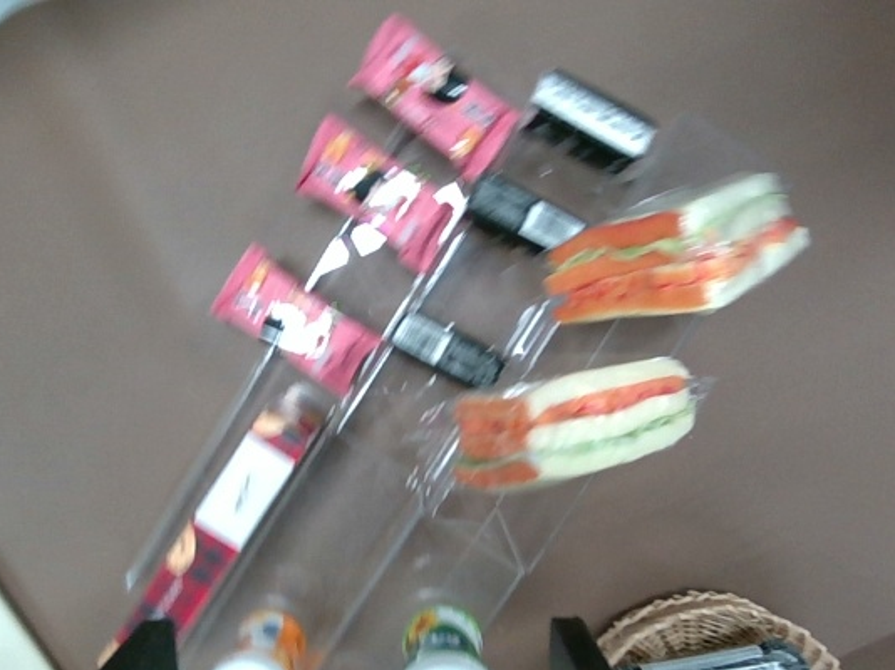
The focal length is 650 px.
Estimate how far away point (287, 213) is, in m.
0.538
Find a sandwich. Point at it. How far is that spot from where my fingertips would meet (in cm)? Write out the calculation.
Where the fingertips would meet: at (368, 624), depth ≈ 15.5 cm
Sandwich: at (688, 250), depth ≈ 28.9 cm
Forward = object depth − fingertip depth = 28.9 − 15.5 = 13.4 cm
Right of the fingertips ≈ 13.5 cm
Down from the fingertips ≈ -12.2 cm
Total distance = √(forward² + right² + down²) = √(13.4² + 13.5² + (-12.2)²) = 22.6 cm
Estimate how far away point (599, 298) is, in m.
0.354
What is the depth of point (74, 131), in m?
0.535
